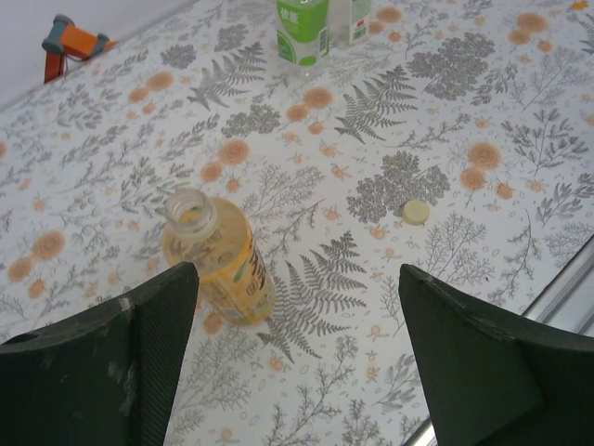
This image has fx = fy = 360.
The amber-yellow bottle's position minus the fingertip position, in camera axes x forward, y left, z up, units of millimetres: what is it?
(88, 47, -9)

